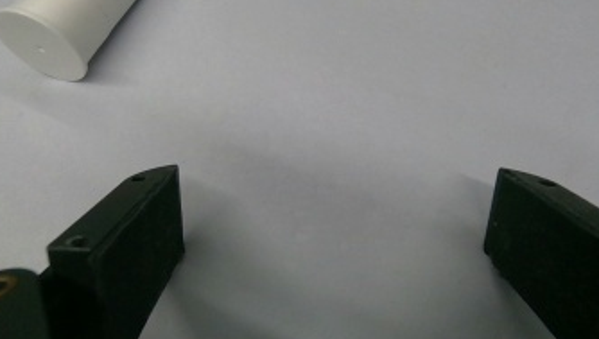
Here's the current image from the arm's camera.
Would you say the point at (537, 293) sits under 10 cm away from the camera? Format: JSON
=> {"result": true}
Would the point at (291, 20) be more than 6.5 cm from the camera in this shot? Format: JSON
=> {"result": true}
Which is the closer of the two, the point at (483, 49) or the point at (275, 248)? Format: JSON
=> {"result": "point at (275, 248)"}
